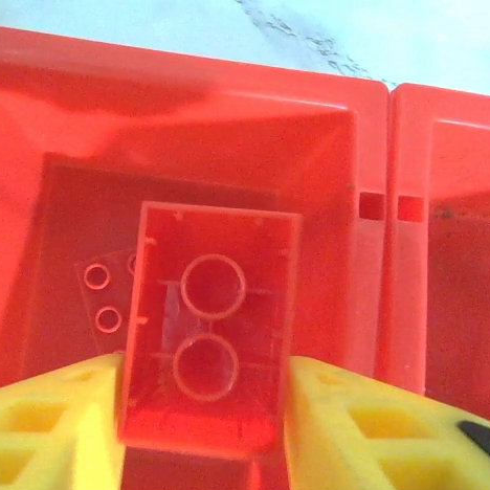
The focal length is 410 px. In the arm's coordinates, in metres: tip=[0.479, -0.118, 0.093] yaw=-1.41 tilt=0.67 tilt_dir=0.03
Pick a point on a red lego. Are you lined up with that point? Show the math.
Red lego: at (208, 326)
Going straight down, the gripper lands at: (205, 377)
Gap right in the image ≈ -0.001 m
Gap up in the image ≈ 0.012 m
Image right, in the arm's axes = (cos(yaw), sin(yaw)) = (cos(-1.41), sin(-1.41)) = (0.160, -0.987)
Image up, in the arm's axes = (-sin(yaw), cos(yaw)) = (0.987, 0.160)
Move = gap right · image right + gap up · image up = -0.001 · (0.160, -0.987) + 0.012 · (0.987, 0.160) = (0.012, 0.003) m
Target = tip + move = (0.479, -0.118) + (0.012, 0.003) = (0.491, -0.115) m
Distance to move = √(0.012² + 0.003²) = 0.012 m
Lined up (within 0.02 m)? 0.012 < 0.02, so yes
